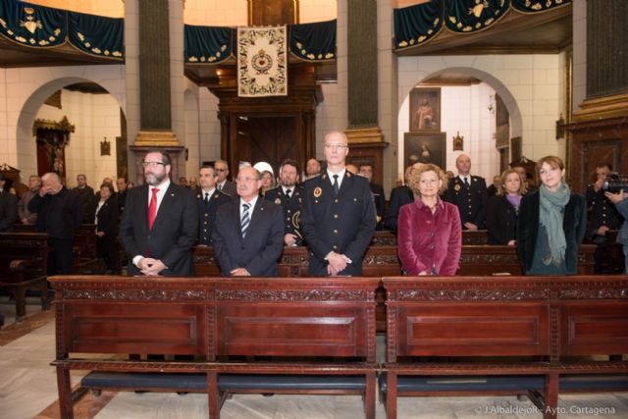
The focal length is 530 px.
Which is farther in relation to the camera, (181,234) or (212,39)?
(212,39)

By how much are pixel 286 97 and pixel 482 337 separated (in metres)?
11.0

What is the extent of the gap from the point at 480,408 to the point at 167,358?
8.05 feet

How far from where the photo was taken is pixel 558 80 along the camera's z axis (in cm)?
1202

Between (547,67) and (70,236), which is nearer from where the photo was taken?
(70,236)

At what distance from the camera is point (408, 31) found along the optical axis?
1052cm

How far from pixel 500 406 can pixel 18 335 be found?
4.44m

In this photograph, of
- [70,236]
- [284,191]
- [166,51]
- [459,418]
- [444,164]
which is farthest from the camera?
[444,164]

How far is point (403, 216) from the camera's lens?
11.9 feet

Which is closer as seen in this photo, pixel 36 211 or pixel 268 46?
pixel 36 211

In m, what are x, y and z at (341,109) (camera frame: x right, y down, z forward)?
(0.56, -2.00, 10.65)

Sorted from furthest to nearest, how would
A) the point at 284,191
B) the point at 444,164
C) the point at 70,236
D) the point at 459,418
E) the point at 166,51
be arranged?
the point at 444,164 > the point at 166,51 > the point at 70,236 > the point at 284,191 > the point at 459,418

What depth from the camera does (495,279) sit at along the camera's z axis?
118 inches

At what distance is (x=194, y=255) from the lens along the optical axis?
5039 mm

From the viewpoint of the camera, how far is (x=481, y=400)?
354cm

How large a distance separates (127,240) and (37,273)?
3.24 meters

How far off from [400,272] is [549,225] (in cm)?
161

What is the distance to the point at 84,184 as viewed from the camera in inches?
380

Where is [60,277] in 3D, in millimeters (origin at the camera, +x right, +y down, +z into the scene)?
(-1507, 402, 3168)

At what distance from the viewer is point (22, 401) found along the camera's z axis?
3.55 m

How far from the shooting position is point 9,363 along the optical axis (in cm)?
434

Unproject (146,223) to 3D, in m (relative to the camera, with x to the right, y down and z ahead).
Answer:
(-1.17, 0.10, 3.74)

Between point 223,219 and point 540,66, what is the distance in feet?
34.9
